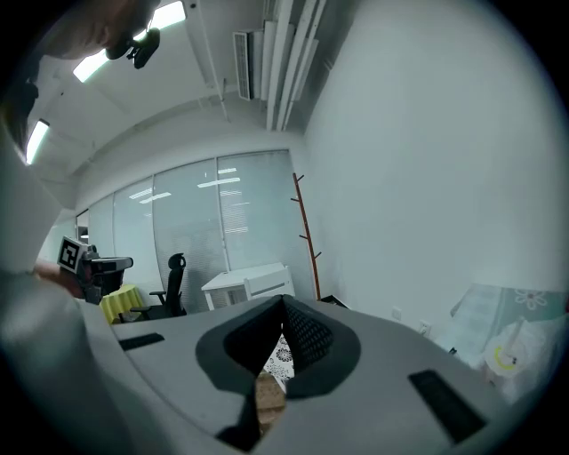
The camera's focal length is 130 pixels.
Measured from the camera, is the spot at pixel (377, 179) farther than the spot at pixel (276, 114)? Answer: no
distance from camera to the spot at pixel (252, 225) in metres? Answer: 1.68 metres
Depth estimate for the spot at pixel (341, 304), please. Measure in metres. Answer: 1.51 metres
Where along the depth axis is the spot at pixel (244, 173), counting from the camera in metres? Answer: 1.70 metres
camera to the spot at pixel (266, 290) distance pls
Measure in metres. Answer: 0.95 metres
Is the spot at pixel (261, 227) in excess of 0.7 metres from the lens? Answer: yes
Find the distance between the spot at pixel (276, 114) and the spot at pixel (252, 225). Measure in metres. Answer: 1.63 metres
